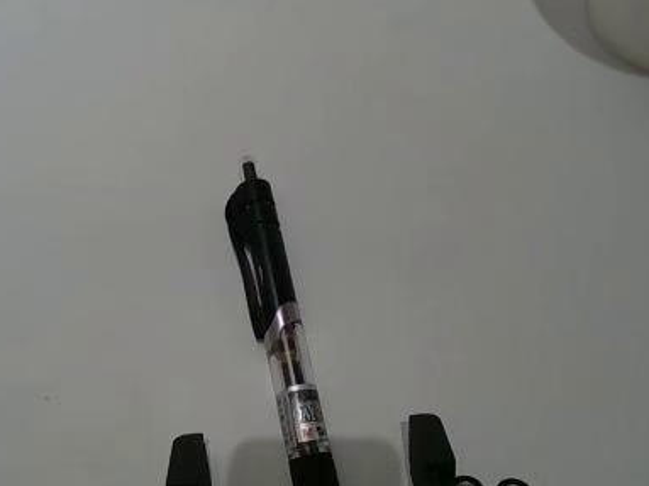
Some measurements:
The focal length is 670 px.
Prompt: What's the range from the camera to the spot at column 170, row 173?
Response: 8.2 in from the camera.

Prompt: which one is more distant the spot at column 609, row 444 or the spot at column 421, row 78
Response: The spot at column 421, row 78 is farther.

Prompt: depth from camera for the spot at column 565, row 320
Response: About 7.6 in from the camera.

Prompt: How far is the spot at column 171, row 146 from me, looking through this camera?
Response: About 8.4 in.

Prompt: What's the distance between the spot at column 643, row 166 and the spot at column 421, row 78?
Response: 3.0 in or so.

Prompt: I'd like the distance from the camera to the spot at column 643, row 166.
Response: Approximately 8.4 in.

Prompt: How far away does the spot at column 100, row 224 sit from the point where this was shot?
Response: Depth: 7.9 in.

